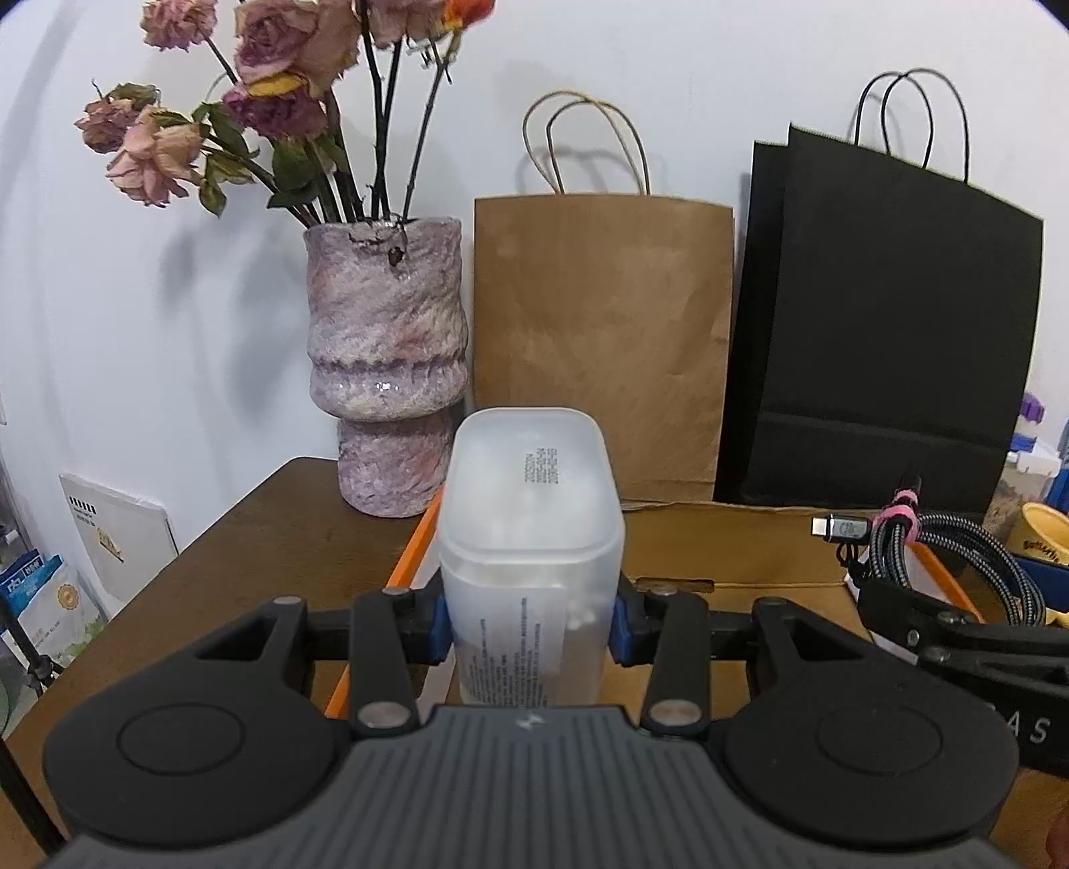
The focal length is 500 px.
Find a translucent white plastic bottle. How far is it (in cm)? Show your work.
Location: (528, 520)
Opposite edges: (440, 557), (621, 557)
Apparent size = 621 - 440 = 181 px
Actual size: about 3.8 cm
Distance = focal length * actual size / apparent size = 500 * 3.8 / 181 = 10.5 cm
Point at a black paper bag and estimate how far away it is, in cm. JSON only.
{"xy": [888, 294], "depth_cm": 26.6}
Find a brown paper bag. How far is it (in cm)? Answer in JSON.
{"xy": [602, 297], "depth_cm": 35.6}
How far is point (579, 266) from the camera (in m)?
0.355
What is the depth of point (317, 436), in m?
0.528
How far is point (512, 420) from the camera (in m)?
0.130
